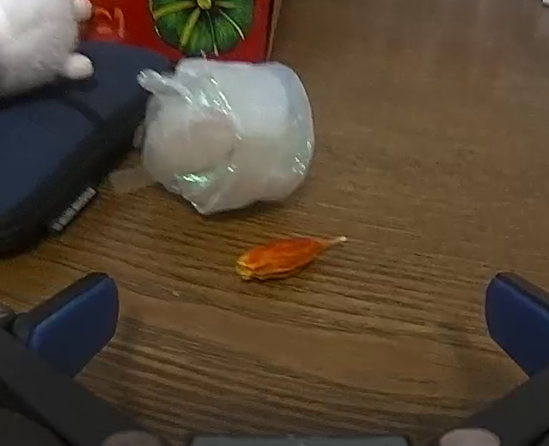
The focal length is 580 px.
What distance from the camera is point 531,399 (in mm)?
67

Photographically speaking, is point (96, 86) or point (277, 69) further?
point (96, 86)

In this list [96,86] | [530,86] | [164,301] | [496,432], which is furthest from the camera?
[530,86]

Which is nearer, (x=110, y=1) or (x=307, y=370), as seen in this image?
(x=307, y=370)

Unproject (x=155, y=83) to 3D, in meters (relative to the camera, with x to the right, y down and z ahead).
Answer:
(-0.043, -0.049, 0.200)

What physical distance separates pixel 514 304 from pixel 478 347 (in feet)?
0.243

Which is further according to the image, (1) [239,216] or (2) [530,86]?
(2) [530,86]

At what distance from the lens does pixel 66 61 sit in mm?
216

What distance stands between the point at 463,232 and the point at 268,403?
0.114 m

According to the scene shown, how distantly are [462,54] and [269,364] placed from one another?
0.928 ft

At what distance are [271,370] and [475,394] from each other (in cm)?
6.5

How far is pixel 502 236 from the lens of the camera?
23.2 cm

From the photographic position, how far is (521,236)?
0.232 m

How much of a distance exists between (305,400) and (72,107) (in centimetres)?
14.7

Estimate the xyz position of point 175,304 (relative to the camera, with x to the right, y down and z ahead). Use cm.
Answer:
(-3.4, 2.8, 19.5)

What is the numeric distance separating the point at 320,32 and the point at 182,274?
238mm

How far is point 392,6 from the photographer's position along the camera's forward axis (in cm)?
43.3

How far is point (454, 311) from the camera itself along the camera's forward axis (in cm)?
20.0

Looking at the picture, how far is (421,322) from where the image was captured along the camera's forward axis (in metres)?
0.196

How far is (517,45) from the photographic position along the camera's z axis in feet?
1.303

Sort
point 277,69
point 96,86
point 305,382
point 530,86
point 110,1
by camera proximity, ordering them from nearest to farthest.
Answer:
point 305,382
point 277,69
point 96,86
point 110,1
point 530,86

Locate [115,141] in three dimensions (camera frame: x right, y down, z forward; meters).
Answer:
(-0.068, -0.034, 0.237)

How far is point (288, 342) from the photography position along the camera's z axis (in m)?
0.187
